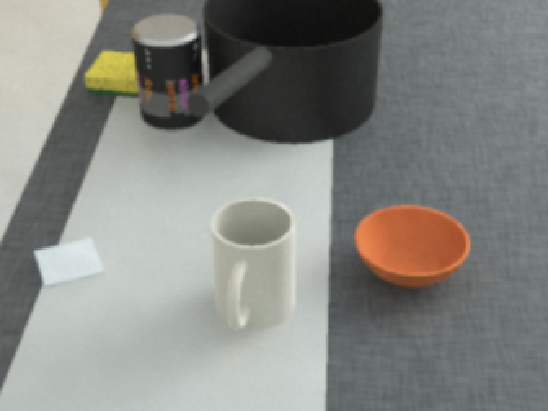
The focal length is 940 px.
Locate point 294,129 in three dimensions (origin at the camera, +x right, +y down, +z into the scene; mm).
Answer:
(22, -82, 1032)

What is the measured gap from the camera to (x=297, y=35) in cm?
117.6

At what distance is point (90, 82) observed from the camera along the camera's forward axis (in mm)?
1128

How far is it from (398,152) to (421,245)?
17.4 cm

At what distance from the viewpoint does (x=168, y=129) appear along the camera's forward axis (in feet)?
3.48

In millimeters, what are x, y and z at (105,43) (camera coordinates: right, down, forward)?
(-221, -212, 1255)

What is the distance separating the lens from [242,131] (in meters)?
1.06

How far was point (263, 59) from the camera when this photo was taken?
959mm

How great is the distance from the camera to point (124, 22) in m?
1.31

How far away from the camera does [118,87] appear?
1125mm

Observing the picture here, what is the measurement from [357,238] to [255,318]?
0.418 ft

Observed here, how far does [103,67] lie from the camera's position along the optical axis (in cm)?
113.9

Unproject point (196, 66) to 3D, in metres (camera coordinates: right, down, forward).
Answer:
(-0.084, -0.151, 1.036)

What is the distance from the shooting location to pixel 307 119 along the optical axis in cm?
102.6
